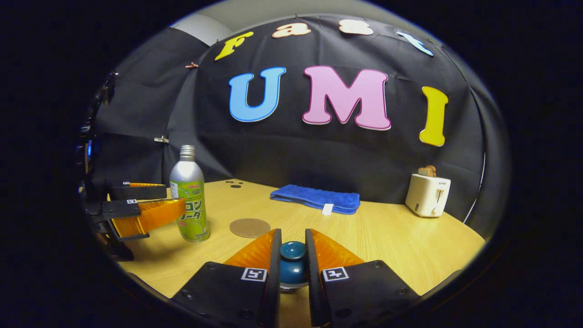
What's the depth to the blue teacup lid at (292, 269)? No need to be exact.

Depth: 0.08 m.

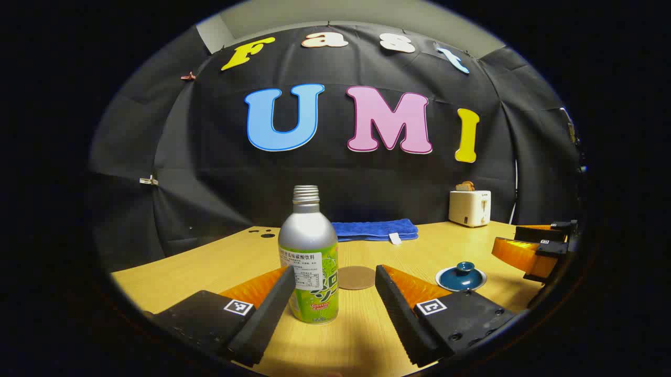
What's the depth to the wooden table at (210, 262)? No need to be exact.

Depth: 0.30 m.

